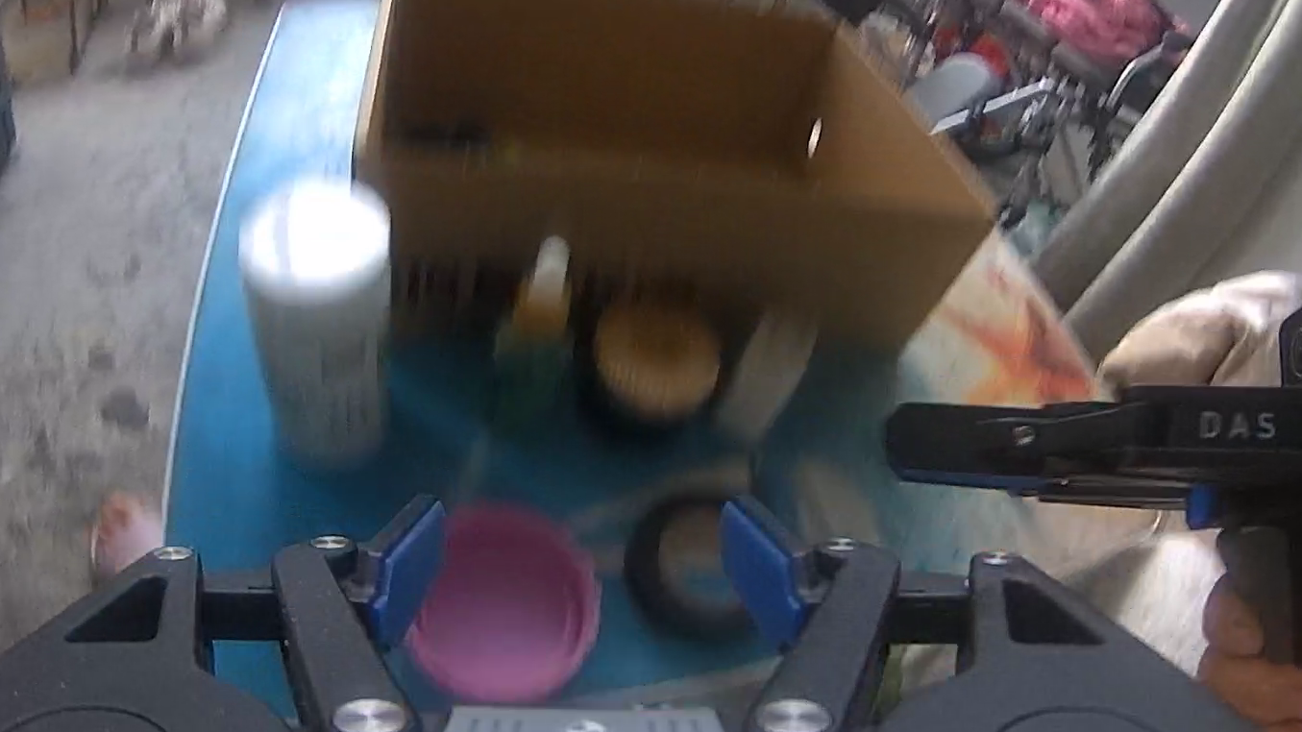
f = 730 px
Going sideways from the left border of the picture to the small bottle at column 544, row 303, would the path cross the white canister at column 317, row 321's horizontal position?

yes

For someone being photographed and looking back at this camera, is the white canister at column 317, row 321 on their left or right?

right

